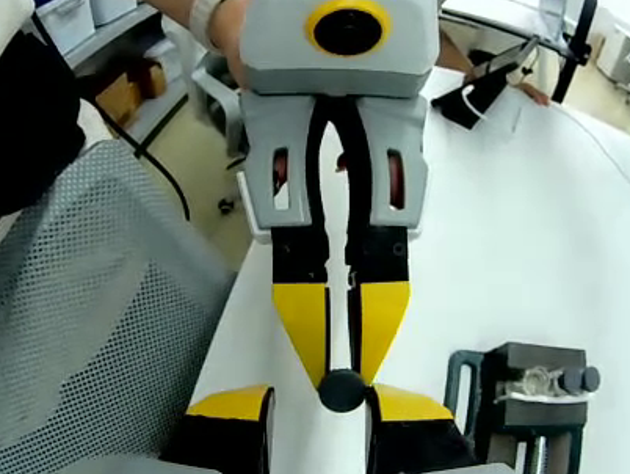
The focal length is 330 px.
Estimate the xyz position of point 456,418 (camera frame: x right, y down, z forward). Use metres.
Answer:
(0.105, 0.135, 0.205)

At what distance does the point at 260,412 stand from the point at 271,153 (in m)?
0.10

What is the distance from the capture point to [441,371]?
22.9cm

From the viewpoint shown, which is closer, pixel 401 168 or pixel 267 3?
pixel 267 3

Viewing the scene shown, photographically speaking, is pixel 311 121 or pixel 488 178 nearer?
pixel 311 121

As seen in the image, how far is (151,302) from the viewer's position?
23.6 cm

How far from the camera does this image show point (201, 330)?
274 millimetres

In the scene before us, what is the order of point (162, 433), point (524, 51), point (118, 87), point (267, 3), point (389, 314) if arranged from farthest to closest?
1. point (118, 87)
2. point (524, 51)
3. point (162, 433)
4. point (389, 314)
5. point (267, 3)

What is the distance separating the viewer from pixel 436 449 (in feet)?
0.22

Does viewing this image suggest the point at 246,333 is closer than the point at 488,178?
Yes

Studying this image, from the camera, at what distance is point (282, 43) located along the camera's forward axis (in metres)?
0.10

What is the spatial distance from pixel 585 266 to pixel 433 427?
1.096ft

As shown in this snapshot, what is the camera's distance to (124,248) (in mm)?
214

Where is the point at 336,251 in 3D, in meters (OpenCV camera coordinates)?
(0.019, 0.013, 0.295)

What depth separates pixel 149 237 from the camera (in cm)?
22.8

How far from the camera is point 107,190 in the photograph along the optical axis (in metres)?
0.19

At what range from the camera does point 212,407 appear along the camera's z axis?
88 mm

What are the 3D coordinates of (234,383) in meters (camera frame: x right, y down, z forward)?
(-0.059, 0.109, 0.225)

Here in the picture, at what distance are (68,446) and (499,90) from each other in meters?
0.71

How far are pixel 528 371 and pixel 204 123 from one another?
4.083 ft

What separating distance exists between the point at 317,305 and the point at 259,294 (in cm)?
15.2

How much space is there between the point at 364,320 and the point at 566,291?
27.0 centimetres

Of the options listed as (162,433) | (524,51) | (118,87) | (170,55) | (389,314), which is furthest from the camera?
(170,55)
